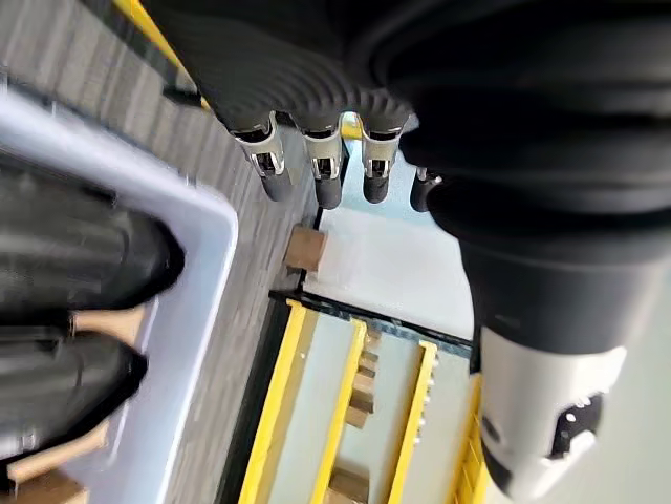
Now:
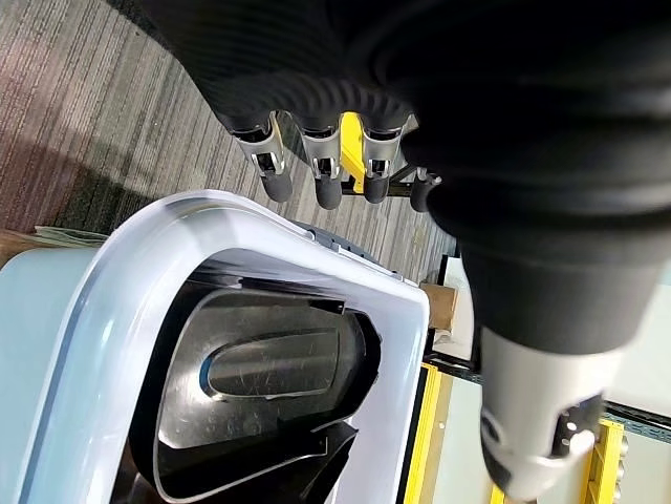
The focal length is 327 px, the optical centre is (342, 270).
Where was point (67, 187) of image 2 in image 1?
out of view
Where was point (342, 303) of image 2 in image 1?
[112, 195]
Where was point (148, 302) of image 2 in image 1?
out of view
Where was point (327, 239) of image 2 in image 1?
[29, 98]
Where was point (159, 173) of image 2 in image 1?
out of view
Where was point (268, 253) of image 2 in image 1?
out of view
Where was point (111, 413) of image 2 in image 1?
out of view
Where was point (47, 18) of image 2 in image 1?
out of view
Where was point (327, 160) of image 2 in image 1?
on the gripper
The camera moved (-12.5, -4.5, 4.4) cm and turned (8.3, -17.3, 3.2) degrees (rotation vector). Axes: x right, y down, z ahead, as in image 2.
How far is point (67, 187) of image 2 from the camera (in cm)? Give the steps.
Same point in image 1: out of view, so can't triangulate
Depth by eye ≈ 45.4 cm
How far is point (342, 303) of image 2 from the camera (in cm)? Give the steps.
Same point in image 1: (112, 195)
Lens distortion: small
Without the rotation = (112, 195) rotated by (-8.3, 17.3, -3.2) degrees = (238, 259)
Disparity in x = 238 - 342 = -104 px
Pixels from centre = 238 - 342 = -104 px
Depth = (focal length · move right - pixels from centre · move ahead) / disparity = (327 · (-12.5) - (-104) · 4.4) / (-104) = (-4087.5 - (-457.6)) / (-104) = -3629.9 / (-104) = 34.9 cm
